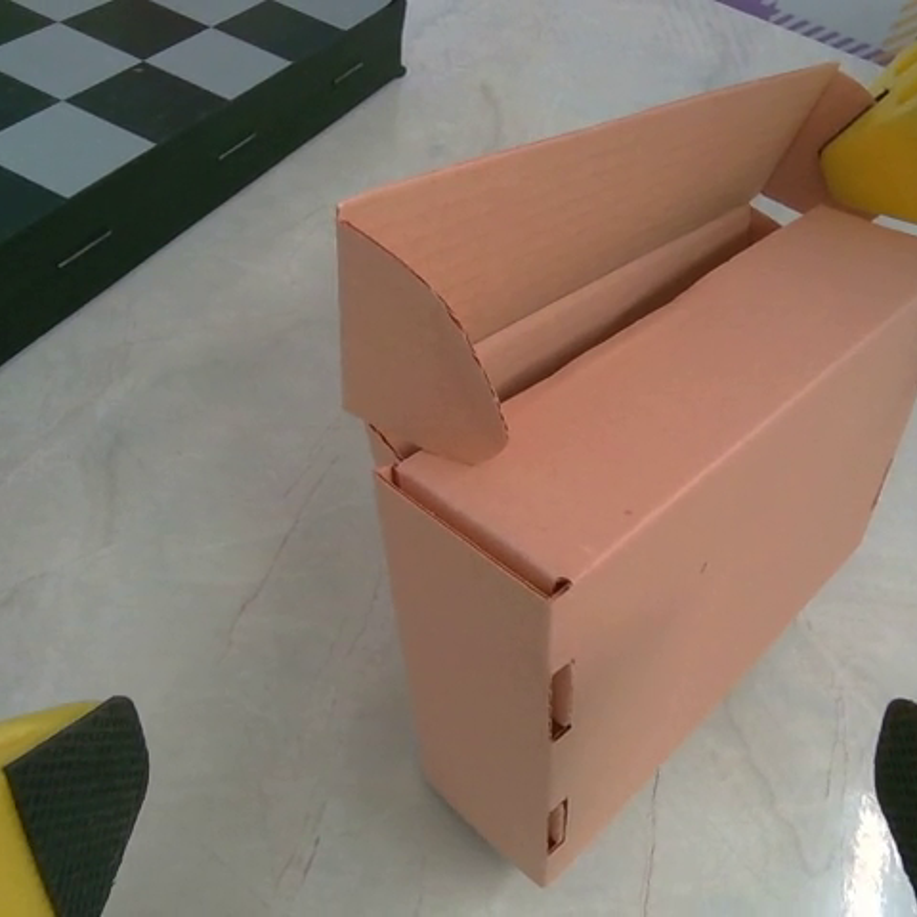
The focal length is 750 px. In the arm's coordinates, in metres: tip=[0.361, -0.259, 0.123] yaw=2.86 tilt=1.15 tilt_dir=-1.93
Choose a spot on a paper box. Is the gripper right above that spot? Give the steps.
Paper box: pixel (633, 392)
Where the gripper would land: (435, 894)
Gap right in the picture: about 0.021 m
Gap up in the picture: about 0.058 m
Picture right, in the arm's axes = (cos(yaw), sin(yaw)) = (cos(2.86), sin(2.86)) = (-0.961, 0.278)
Picture up, in the arm's axes = (-sin(yaw), cos(yaw)) = (-0.278, -0.961)
Move = gap right * picture right + gap up * picture up = 0.021 * (-0.961, 0.278) + 0.058 * (-0.278, -0.961) = (-0.036, -0.050) m
New position = tip + move = (0.361, -0.259) + (-0.036, -0.050) = (0.325, -0.309) m
Length of the move = sqrt((-0.036)^2 + (-0.050)^2) = 0.062 m
Lined up (within 0.02 m)? 0.062 >= 0.02, so no
